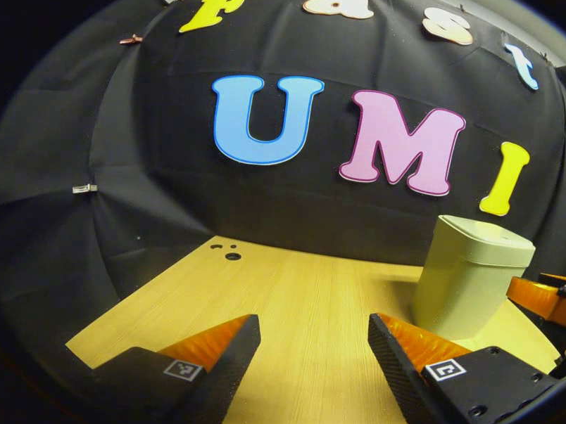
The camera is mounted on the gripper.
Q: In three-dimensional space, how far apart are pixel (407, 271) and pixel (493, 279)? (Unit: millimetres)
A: 452 mm
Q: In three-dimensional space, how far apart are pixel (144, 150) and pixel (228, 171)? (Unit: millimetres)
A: 375 mm
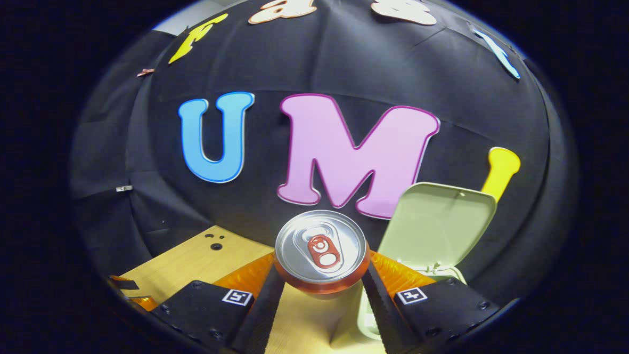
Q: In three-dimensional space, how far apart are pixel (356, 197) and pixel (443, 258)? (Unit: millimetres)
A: 258 mm
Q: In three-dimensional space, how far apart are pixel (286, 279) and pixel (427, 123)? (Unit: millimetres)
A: 386 mm
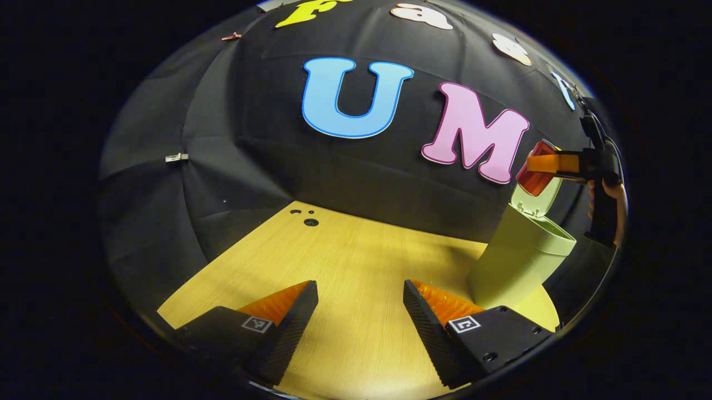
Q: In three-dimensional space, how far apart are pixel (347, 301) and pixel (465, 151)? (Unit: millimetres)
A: 582 mm
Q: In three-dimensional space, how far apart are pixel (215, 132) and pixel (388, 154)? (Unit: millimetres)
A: 680 mm
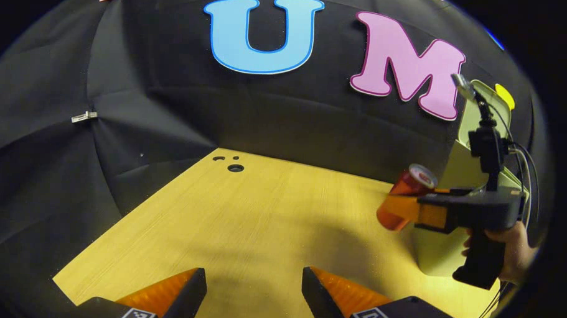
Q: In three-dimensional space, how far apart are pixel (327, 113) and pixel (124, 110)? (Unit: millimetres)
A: 708 mm
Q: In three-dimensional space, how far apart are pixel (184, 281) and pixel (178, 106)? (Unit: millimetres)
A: 693 mm
